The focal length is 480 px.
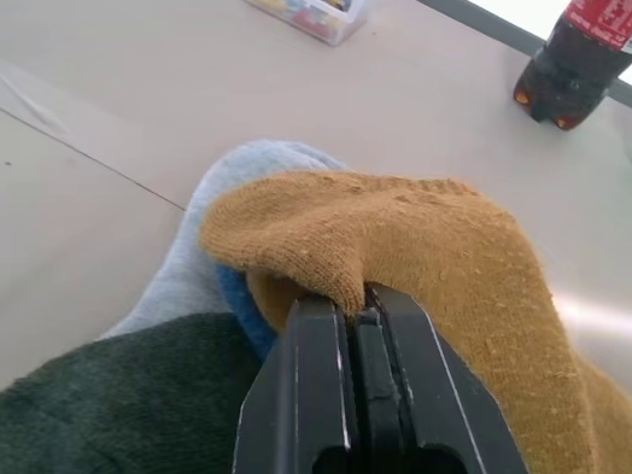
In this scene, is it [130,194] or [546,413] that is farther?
[130,194]

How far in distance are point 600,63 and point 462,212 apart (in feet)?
0.962

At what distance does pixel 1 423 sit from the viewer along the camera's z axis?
101 mm

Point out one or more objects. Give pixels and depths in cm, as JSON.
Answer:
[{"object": "mustard yellow sock", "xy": [449, 263], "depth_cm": 11.5}]

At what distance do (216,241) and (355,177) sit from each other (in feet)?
0.150

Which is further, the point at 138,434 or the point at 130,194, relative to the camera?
the point at 130,194

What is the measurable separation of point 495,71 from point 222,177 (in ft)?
1.098

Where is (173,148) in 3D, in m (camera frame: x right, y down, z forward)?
(-0.068, -0.042, 0.225)

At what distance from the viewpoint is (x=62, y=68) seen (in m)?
0.240

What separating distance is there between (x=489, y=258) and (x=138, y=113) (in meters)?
0.187

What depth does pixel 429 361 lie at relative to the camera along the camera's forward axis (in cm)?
6.7

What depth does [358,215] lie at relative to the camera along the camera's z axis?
0.109 m

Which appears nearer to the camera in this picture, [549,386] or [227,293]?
[549,386]

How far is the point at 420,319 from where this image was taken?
7.6 cm

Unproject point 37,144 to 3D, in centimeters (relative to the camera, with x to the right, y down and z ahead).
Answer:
(-12.0, -4.0, 20.0)

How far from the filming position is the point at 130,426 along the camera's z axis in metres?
0.106

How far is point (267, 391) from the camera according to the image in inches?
2.52

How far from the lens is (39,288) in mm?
155
